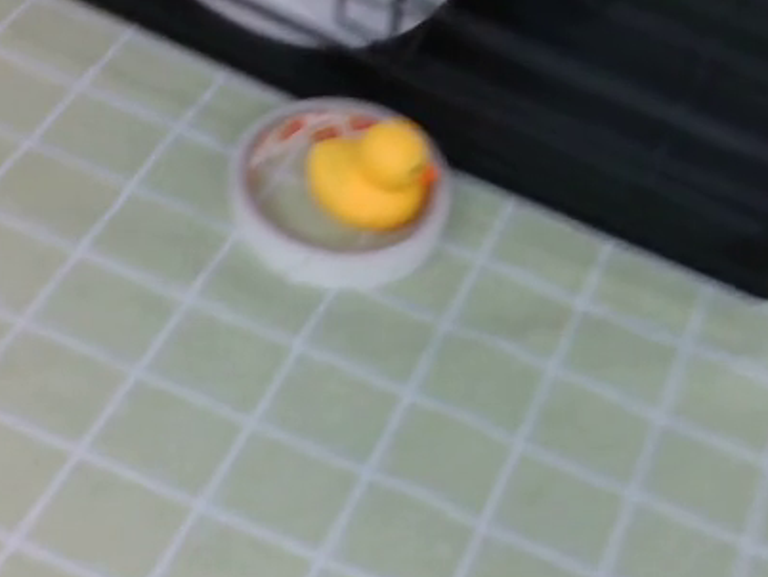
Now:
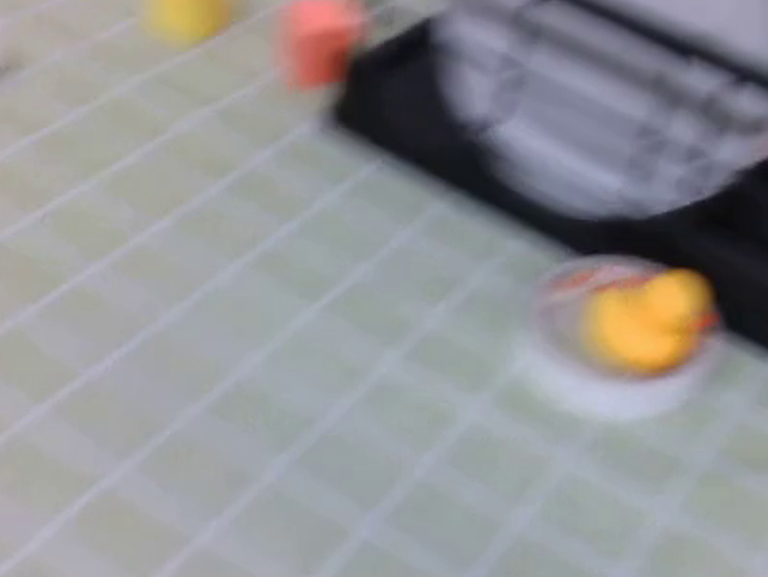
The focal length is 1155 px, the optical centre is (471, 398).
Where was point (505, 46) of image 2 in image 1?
out of view
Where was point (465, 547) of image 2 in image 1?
[193, 465]
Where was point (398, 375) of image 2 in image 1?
[96, 266]
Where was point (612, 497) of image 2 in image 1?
[354, 382]
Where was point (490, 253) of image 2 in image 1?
[193, 99]
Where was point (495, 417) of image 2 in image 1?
[216, 304]
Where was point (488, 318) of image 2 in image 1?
[198, 182]
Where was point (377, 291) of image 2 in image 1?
[60, 161]
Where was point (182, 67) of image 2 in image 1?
out of view
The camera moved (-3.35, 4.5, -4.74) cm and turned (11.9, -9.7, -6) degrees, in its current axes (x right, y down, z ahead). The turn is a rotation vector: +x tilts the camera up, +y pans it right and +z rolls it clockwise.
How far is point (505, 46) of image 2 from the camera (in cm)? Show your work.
In image 1: out of view, so can't triangulate
Estimated depth ≈ 59.1 cm
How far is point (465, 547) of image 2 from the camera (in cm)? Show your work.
In image 1: (193, 465)
Lens distortion: small
Corrected for the turn = (193, 465) rotated by (-11.9, 9.7, 6) degrees = (370, 687)
Disparity in y = 687 − 547 = 140 px
Pixels from centre = 687 − 398 = 289 px
Depth = (focal length × move down − pixels from centre × move ahead) / disparity = (1155 × 4.5 − 289 × (-4.74)) / 140 = (5197.5 − (-1369.86)) / 140 = 6567.36 / 140 = 46.9 cm
